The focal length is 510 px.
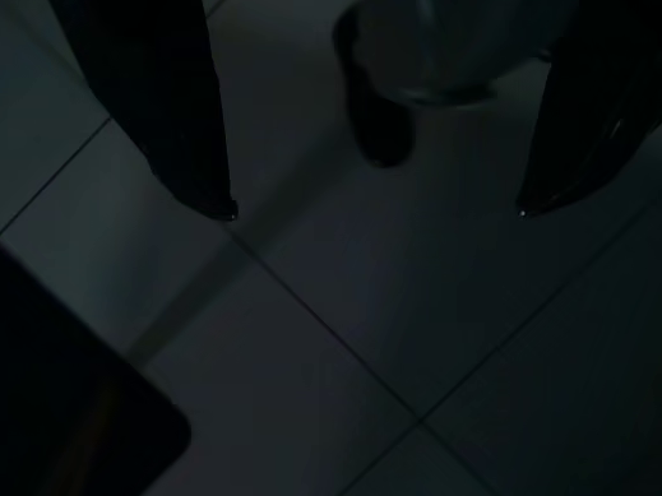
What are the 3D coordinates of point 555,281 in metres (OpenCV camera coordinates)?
(0.325, 0.048, 0.728)

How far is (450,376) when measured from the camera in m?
0.742

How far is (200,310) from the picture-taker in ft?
2.355

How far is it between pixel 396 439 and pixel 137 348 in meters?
0.403

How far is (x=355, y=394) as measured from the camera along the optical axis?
2.425ft

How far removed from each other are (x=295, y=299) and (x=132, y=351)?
0.250 m

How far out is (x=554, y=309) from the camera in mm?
737

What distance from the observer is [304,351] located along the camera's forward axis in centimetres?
72.9

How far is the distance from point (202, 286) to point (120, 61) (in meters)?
0.664

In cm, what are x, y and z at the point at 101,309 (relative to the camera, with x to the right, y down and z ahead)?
(-32.7, 8.8, 71.8)

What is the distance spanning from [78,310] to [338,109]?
462 mm

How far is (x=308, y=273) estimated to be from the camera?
71.6 cm

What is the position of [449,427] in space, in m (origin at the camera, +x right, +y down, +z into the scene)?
(0.180, 0.273, 0.755)

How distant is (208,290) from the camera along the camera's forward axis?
713 mm

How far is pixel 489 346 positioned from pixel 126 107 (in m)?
0.729

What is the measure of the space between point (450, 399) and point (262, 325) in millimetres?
303

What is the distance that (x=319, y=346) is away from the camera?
0.728 m

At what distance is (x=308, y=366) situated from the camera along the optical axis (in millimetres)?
733
